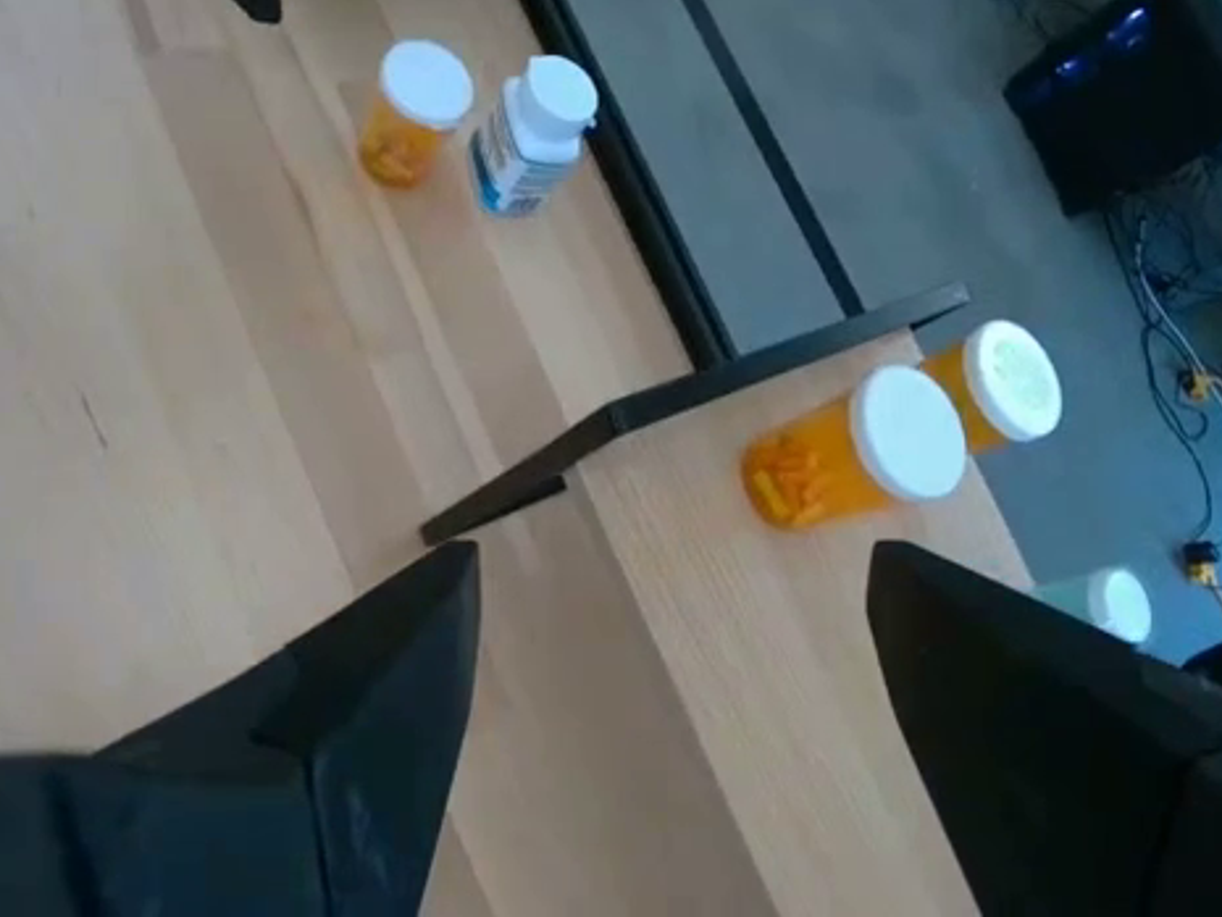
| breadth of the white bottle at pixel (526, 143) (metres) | 0.049 |
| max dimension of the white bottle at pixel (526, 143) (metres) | 0.089 |
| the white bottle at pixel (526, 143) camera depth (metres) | 0.438 |
